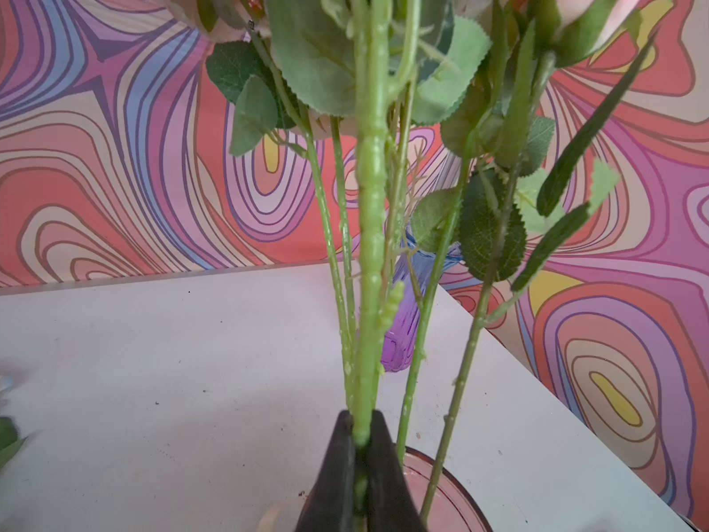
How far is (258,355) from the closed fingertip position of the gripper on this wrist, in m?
0.383

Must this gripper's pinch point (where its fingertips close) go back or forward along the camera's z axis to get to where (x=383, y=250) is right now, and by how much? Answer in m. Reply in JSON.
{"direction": "back", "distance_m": 0.020}

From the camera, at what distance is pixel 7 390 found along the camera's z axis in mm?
323

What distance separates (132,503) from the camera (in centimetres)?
28.1

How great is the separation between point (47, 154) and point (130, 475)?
1.256ft

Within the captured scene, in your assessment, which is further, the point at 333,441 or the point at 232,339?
the point at 232,339

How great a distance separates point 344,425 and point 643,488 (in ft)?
2.075

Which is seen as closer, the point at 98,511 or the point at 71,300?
the point at 98,511

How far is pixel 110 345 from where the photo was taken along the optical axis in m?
0.393

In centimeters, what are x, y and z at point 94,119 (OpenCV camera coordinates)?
(-34.2, -18.1, 39.2)

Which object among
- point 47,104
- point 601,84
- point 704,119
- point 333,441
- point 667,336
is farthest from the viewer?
point 601,84

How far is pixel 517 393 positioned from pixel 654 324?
23.8 cm

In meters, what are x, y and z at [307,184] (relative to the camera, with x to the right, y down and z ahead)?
(-0.094, -0.155, 0.603)

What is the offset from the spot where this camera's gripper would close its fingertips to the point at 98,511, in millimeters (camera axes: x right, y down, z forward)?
(-228, 155, 175)

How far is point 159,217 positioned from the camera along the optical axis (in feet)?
1.616

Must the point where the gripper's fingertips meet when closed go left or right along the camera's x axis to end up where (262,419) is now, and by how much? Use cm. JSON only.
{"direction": "left", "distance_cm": 11.4}

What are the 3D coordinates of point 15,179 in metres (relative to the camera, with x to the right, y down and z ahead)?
(-0.434, -0.104, 0.383)

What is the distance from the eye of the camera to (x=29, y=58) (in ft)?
1.112

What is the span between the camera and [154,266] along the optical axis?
1.729 feet

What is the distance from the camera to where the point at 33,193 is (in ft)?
1.307

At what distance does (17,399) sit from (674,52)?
3.107ft

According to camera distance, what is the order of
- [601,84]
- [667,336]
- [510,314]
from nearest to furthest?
1. [667,336]
2. [601,84]
3. [510,314]

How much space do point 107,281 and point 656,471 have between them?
0.951m

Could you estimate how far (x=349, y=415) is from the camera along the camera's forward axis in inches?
3.52

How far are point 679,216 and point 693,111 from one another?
0.469ft

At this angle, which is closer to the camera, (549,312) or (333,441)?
(333,441)

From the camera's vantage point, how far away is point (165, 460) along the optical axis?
0.312m
